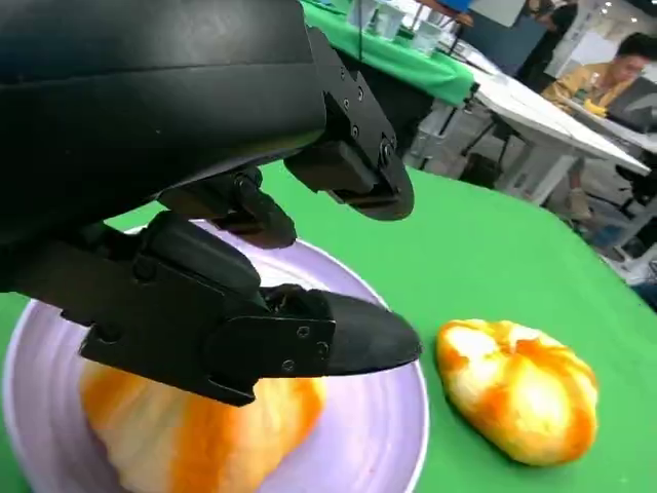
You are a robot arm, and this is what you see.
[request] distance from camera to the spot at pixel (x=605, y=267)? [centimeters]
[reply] 53.1 cm
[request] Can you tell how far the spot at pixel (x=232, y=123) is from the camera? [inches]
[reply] 2.6 in
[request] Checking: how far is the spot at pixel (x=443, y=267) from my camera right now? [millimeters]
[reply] 378 mm
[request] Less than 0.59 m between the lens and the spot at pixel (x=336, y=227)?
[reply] yes
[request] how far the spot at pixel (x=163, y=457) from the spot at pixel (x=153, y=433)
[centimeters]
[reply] 0.9 cm
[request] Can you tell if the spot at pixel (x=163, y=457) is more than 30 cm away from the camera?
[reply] no
